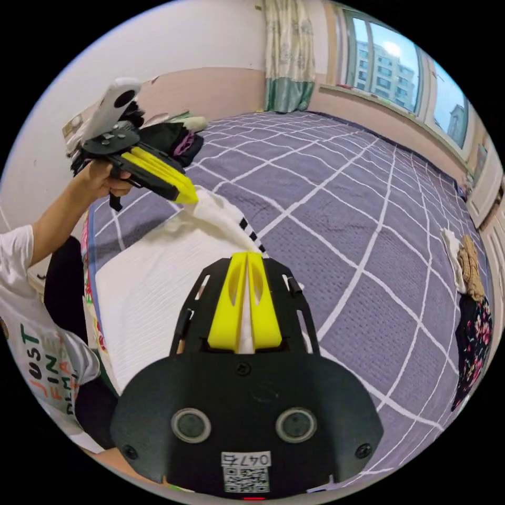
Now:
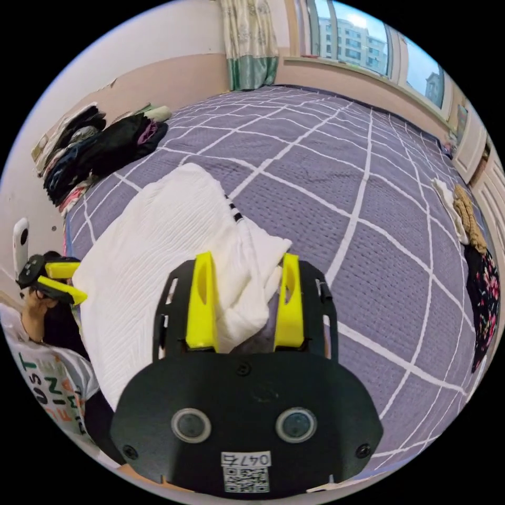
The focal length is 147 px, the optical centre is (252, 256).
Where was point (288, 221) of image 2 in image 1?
[304, 267]
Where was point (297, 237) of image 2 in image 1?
[310, 281]
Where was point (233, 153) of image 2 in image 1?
[265, 189]
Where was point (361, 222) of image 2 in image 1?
[364, 274]
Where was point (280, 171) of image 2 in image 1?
[305, 217]
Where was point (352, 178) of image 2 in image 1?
[365, 229]
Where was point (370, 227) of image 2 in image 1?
[372, 279]
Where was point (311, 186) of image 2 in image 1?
[329, 235]
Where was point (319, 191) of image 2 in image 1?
[334, 241]
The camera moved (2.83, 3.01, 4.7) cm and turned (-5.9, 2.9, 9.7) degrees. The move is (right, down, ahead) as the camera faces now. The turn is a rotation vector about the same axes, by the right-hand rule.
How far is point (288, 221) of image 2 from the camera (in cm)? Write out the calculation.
Same point in image 1: (304, 267)
Lens distortion: small
With the camera's turn undone = (304, 267) rotated by (5.9, -2.9, -9.7) degrees = (296, 244)
Shift in y = 244 − 221 = 23 px
Pixels from centre = 244 − 256 = -12 px
Depth = (focal length × move down − pixels from centre × move ahead) / shift = (147 × 3.01 − (-12) × 4.7) / 23 = (442.47 − (-56.4)) / 23 = 498.87 / 23 = 21.7 cm
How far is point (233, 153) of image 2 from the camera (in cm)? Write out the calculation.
Same point in image 1: (265, 189)
Lens distortion: too large to triangulate
Estimated depth ≈ 30.3 cm
